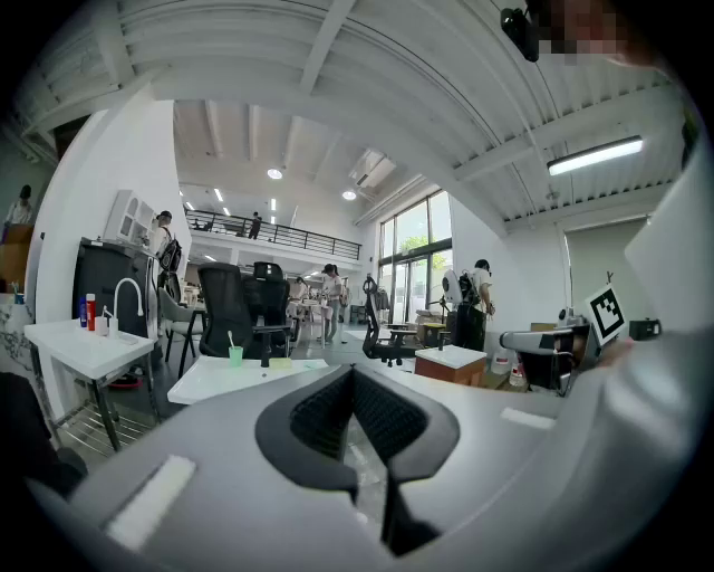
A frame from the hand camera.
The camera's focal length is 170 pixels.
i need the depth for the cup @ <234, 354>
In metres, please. Close to 0.69 m.
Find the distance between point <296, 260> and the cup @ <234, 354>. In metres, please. They're about 6.42 m apart.
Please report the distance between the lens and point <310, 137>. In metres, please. 4.53 m.
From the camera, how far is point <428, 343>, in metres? Approximately 3.30 m.
